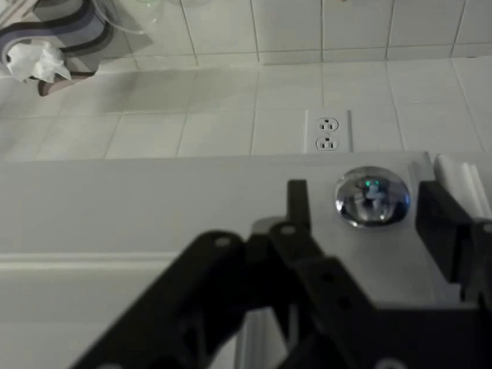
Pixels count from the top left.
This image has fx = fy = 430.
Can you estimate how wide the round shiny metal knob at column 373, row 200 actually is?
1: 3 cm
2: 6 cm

1

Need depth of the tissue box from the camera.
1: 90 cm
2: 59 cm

2

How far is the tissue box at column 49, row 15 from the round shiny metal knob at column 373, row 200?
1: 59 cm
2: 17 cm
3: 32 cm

1

